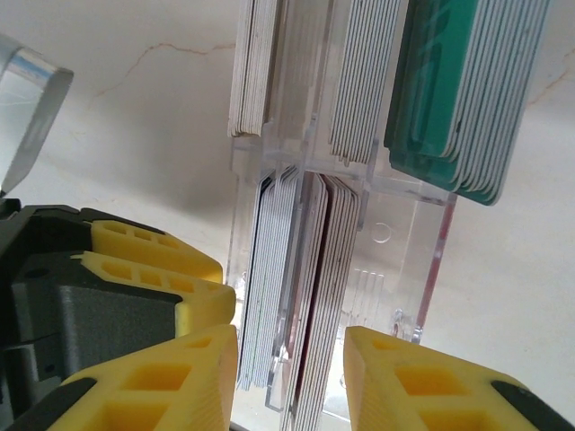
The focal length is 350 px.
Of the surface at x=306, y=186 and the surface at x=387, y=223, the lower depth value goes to the surface at x=306, y=186.
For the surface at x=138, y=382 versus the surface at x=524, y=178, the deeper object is the surface at x=524, y=178.
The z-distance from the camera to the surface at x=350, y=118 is 4 in.
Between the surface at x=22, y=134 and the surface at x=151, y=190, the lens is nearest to the surface at x=22, y=134.
